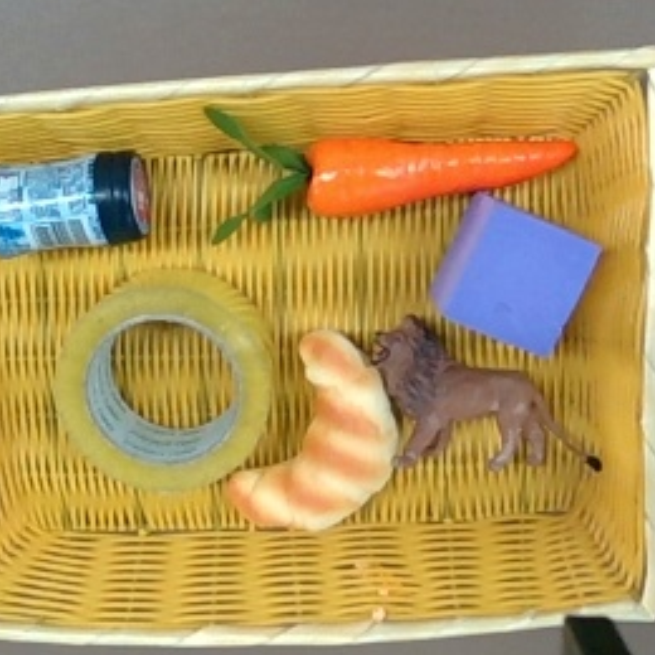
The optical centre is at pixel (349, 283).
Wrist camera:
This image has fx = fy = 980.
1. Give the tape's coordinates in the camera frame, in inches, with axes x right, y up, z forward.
-4.3, -3.6, 20.3
